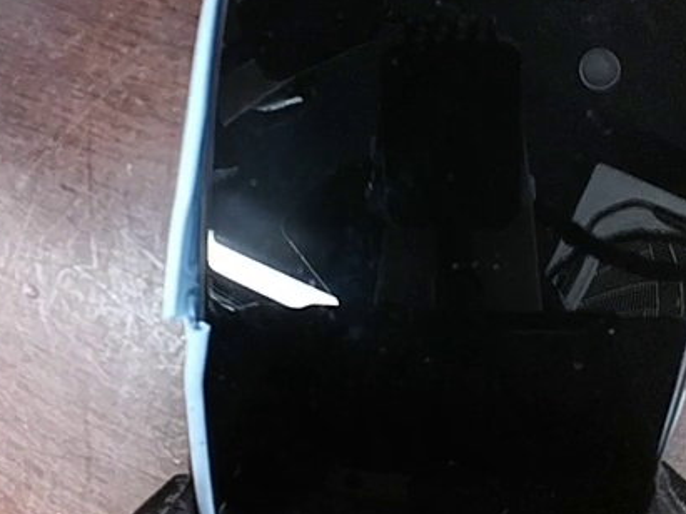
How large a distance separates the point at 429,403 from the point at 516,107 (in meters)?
0.048

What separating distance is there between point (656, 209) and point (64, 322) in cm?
10.4

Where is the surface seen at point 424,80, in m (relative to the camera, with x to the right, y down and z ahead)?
(0.012, -0.025, 0.078)

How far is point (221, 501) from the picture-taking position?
0.091 m

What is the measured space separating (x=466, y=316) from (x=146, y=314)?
53 mm

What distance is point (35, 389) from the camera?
10.0cm

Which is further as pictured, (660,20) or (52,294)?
(52,294)

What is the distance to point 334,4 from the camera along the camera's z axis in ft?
0.251

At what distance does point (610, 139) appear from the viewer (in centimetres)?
7.8

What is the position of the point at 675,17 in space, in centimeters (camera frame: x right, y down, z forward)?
(5.2, -3.7, 7.3)

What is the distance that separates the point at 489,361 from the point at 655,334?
0.029 meters

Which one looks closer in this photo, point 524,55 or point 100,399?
point 524,55

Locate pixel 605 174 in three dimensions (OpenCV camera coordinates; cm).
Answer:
(4.0, -1.2, 7.9)

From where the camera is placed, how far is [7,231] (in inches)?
3.66

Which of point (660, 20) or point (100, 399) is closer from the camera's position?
point (660, 20)

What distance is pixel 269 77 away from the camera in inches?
3.16

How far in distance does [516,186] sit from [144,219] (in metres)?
0.059

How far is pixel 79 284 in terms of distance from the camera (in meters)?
0.094

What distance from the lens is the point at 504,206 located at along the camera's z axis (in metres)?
0.081

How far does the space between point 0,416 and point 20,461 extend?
0.036 feet

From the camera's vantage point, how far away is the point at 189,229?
89 mm
